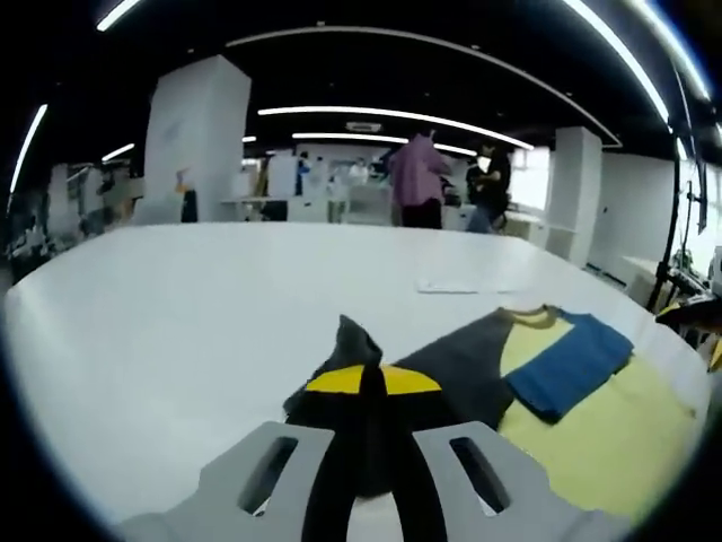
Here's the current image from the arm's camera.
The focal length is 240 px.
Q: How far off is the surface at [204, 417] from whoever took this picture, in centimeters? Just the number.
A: 14.4
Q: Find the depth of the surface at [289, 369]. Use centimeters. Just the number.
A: 22.8
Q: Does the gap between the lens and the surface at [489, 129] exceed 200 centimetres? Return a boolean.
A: true
